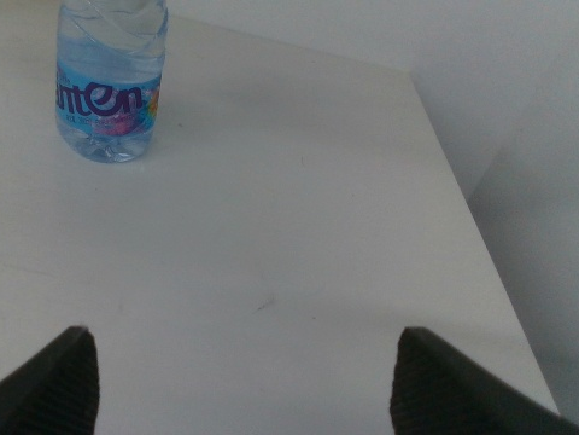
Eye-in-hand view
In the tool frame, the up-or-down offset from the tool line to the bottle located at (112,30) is 6.2 centimetres up.
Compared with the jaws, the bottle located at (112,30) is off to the left.
